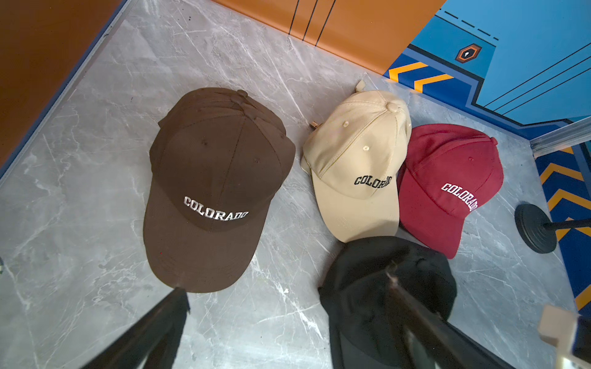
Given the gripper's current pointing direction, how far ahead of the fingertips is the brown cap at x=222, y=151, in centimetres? That'd be 15.2 cm.
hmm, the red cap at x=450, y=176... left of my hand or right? Hmm, right.
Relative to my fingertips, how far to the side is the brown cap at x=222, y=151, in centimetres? Best guess: 7.2 cm to the left.
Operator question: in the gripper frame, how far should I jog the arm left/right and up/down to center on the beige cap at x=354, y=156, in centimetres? Aligning the claw with the beige cap at x=354, y=156 in the tool frame takes 9.9 cm to the right and 2.3 cm down.
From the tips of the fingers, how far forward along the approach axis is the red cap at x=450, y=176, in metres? About 0.281 m, forward only.
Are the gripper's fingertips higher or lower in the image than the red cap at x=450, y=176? The gripper's fingertips are lower in the image.
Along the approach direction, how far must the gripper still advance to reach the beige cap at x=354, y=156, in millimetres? 233 mm in the pointing direction.
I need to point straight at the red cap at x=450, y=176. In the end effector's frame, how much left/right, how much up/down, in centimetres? To line the gripper up with the red cap at x=450, y=176 in its own frame, it should move 29.8 cm to the right and 7.7 cm down.
